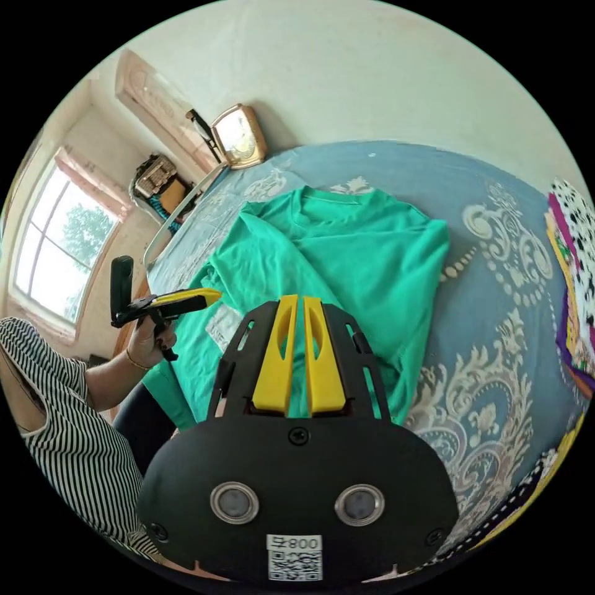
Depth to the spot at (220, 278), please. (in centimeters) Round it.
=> Close to 53 cm.
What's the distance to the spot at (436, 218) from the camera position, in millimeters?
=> I'd estimate 311 mm.
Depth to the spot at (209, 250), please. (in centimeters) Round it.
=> Around 70 cm.
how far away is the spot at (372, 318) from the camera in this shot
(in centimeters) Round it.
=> That's 29 cm.
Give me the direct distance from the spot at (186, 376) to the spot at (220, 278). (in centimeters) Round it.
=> That's roughly 33 cm.
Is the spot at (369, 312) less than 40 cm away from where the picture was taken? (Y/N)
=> Y
